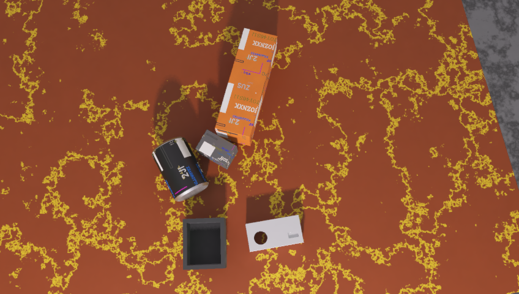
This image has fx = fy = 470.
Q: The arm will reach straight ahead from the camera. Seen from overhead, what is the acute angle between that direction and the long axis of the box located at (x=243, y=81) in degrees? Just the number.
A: 15
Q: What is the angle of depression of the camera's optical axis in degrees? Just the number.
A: 78
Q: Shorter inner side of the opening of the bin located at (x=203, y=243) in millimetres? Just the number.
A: 64
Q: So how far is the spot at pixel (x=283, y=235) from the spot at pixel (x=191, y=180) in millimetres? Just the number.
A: 206
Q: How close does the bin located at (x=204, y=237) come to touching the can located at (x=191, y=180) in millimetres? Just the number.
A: 37
